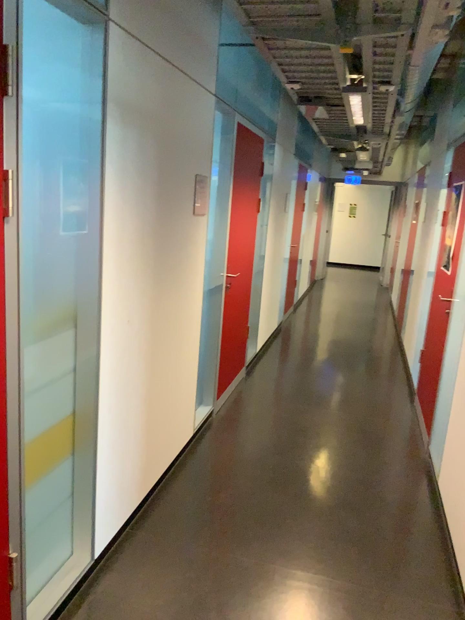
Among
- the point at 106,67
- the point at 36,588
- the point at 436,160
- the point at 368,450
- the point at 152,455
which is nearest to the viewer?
the point at 106,67

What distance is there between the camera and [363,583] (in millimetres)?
2236

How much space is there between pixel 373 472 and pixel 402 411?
1165mm

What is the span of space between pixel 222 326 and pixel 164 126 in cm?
195

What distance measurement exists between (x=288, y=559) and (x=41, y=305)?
5.17ft

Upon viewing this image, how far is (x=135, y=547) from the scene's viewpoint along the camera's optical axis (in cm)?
235

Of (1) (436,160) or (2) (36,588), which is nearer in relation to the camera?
(2) (36,588)

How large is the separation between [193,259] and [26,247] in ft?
5.22

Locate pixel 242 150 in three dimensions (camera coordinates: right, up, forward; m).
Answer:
(0.08, 1.16, 3.90)

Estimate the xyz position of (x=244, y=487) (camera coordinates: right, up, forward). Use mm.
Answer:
(74, -1043, 2930)

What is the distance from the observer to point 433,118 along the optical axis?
15.0 ft

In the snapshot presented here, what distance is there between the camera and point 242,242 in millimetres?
4242

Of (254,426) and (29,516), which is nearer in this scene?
(29,516)

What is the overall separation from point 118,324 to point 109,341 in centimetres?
10

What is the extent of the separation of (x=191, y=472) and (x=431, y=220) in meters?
2.98

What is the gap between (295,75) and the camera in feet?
9.61

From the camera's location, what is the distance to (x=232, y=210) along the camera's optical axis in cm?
391

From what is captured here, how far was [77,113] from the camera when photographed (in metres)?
1.78

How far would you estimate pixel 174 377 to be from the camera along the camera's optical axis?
9.50 ft

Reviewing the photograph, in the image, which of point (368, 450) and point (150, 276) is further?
point (368, 450)

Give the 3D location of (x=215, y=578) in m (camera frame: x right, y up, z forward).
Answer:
(-0.07, -1.17, 2.19)

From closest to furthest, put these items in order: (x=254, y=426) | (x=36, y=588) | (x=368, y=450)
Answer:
(x=36, y=588) → (x=368, y=450) → (x=254, y=426)

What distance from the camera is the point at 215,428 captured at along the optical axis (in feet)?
12.0
